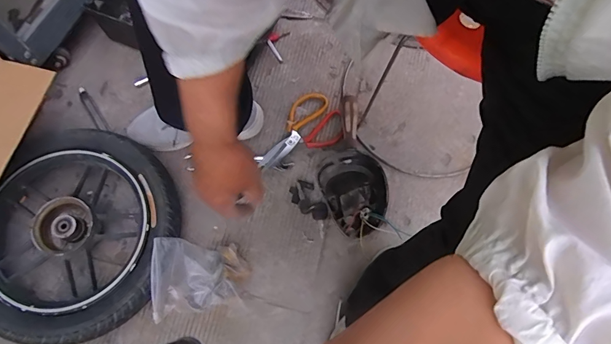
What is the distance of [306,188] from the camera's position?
2.302 ft

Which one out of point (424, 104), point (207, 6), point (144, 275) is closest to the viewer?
point (207, 6)

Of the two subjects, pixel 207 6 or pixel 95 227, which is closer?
pixel 207 6

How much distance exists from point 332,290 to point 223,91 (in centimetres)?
44.1

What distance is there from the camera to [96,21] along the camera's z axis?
73.9 centimetres

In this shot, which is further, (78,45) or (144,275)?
(78,45)

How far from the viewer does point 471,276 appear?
0.146 meters

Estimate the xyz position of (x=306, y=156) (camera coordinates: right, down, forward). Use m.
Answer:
(0.002, -0.030, 0.728)

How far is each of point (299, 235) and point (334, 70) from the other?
1.186 ft

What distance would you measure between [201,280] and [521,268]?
55.1cm

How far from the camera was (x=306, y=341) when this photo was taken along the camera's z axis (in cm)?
61.6

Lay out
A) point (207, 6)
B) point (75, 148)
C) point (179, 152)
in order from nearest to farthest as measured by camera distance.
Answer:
1. point (207, 6)
2. point (75, 148)
3. point (179, 152)

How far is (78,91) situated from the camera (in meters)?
0.733

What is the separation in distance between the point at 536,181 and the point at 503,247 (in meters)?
0.034

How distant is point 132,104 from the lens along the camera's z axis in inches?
28.80

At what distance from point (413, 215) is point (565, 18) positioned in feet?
1.808

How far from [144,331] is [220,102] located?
468 millimetres

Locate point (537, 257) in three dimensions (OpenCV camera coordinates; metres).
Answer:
(0.085, 0.031, 0.139)

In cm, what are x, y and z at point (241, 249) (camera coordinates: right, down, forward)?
(-11.7, 14.0, 66.5)

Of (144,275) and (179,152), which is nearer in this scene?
(144,275)

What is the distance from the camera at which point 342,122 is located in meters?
0.754

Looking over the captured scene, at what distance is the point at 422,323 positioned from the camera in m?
0.139

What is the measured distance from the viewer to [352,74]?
0.795 m
